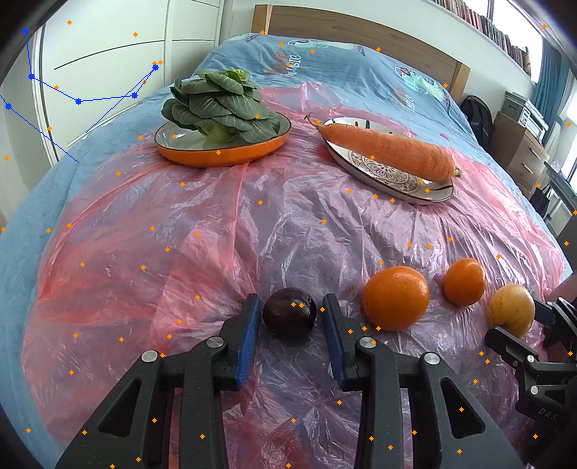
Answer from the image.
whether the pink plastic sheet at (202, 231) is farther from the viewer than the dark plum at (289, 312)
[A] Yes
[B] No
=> A
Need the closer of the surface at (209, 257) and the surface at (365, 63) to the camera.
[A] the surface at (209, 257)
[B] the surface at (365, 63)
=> A
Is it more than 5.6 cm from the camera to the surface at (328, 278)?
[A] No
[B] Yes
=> B
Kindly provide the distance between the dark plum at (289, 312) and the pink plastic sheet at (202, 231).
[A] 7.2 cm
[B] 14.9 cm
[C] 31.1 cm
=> A
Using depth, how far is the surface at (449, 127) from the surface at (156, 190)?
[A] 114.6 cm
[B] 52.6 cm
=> A
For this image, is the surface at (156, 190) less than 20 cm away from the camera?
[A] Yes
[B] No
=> A
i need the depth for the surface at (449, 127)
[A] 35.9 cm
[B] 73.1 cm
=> B
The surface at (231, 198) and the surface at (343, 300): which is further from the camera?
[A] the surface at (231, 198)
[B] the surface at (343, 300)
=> A
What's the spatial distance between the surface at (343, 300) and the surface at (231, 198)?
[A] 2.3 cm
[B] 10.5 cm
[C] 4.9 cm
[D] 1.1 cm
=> B
